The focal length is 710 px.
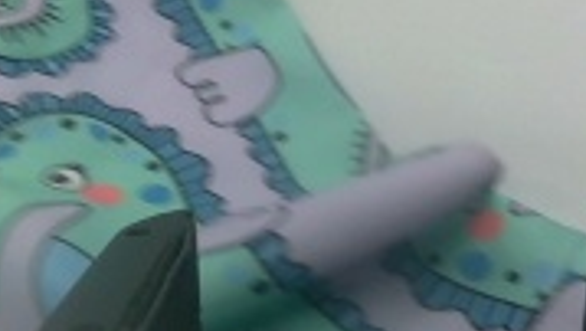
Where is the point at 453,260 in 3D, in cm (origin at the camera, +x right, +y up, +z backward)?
(3.1, -1.8, -13.3)

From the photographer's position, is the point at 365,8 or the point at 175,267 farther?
the point at 365,8

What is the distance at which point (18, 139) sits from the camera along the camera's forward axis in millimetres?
159

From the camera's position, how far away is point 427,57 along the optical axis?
185 millimetres

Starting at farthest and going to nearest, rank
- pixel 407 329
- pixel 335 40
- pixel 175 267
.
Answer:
pixel 335 40
pixel 407 329
pixel 175 267

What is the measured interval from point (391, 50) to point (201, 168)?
0.062 m

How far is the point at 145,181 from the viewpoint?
0.155 m

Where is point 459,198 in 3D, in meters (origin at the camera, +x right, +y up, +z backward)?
(0.031, -0.006, -0.131)

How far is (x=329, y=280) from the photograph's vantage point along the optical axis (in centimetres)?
12.2

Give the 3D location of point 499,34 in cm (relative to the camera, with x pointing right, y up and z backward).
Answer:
(5.6, 3.5, -19.2)

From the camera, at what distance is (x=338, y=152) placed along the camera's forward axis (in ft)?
0.520

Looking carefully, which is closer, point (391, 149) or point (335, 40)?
point (391, 149)

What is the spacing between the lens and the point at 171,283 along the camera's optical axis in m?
0.083

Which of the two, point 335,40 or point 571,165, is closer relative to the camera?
point 571,165

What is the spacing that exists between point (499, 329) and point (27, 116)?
11.1 centimetres

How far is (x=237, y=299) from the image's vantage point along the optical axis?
11.4 cm

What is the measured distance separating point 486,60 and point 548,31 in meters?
0.023

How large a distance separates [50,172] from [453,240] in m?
0.086

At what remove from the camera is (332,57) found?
0.601 feet

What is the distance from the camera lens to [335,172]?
0.156 metres

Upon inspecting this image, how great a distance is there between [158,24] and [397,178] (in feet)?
0.275

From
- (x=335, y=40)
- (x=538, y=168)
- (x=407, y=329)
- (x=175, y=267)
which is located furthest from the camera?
(x=335, y=40)

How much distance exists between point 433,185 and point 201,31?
82 mm
